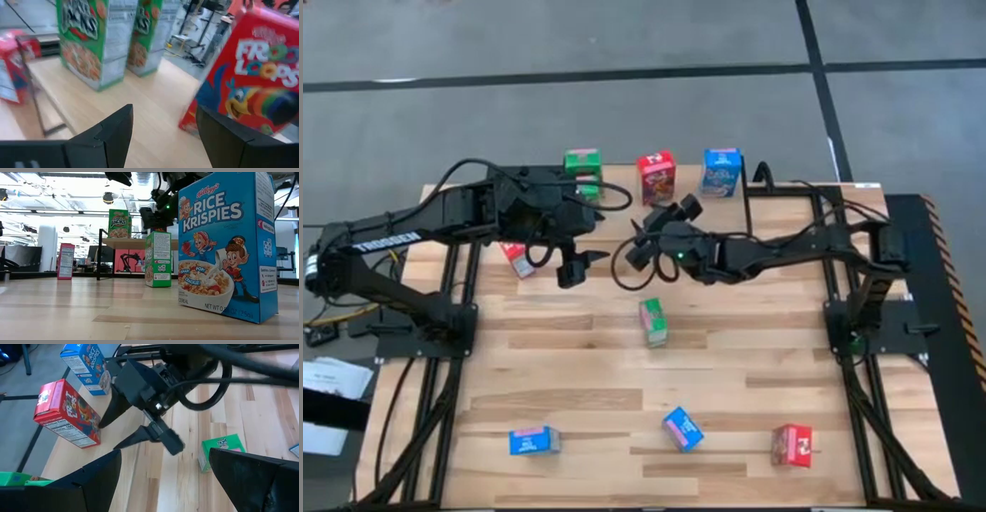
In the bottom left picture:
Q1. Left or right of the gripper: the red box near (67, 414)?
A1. Left.

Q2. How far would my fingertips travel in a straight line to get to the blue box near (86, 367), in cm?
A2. 27.9 cm.

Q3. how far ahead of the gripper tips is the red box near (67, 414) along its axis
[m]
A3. 0.135 m.

